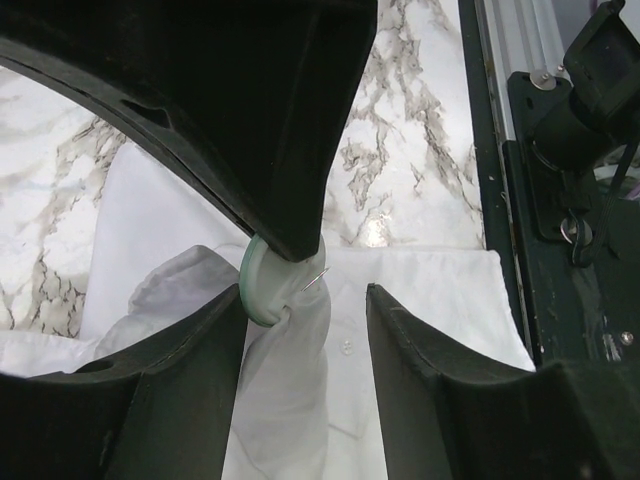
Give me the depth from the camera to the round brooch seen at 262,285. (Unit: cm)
Roughly 12.9 cm.
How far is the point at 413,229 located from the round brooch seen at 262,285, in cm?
It comes to 23.4 cm.
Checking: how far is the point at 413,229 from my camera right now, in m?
Looks like 0.340 m.
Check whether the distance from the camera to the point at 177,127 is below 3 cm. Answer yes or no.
no
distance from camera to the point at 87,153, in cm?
Approximately 32.7 cm.
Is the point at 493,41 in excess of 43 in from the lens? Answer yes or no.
no
